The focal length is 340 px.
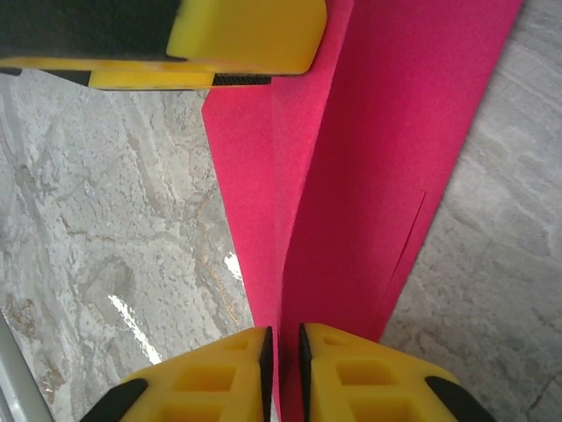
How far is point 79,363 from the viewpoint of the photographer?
0.516 feet

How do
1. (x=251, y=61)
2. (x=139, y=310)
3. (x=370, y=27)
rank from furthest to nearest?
(x=139, y=310) → (x=370, y=27) → (x=251, y=61)

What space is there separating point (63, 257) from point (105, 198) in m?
0.042

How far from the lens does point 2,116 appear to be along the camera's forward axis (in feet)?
0.727

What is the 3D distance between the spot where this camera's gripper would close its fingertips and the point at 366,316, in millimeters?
23

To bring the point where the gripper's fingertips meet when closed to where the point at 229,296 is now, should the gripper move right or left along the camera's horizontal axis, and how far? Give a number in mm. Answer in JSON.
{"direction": "left", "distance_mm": 20}

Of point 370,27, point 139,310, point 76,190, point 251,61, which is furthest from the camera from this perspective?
point 76,190

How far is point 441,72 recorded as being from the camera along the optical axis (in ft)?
0.293

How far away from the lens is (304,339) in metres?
0.082

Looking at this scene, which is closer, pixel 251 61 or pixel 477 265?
pixel 251 61

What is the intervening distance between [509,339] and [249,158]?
0.091 meters

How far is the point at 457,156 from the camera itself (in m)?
0.089

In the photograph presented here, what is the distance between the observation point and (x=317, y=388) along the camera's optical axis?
0.062 m

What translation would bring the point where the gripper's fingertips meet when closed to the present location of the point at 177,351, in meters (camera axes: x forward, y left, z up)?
(0.036, 0.041, -0.018)

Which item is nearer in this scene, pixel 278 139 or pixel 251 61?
pixel 251 61

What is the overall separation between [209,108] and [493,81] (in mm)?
94

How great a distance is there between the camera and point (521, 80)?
0.085 m

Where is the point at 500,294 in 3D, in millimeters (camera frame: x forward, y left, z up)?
(83, -53, -20)

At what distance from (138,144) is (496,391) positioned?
0.508 ft

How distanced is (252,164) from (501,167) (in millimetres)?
74

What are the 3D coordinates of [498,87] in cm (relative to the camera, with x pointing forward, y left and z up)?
(8.8, -5.6, 3.2)

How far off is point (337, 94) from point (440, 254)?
0.049 meters

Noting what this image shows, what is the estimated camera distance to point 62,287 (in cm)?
17.0

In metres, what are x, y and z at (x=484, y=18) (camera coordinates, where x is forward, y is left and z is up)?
(0.085, -0.051, 0.048)

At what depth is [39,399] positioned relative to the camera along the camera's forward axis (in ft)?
0.557

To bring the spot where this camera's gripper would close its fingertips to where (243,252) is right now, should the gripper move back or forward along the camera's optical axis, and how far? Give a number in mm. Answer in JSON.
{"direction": "forward", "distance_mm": 25}
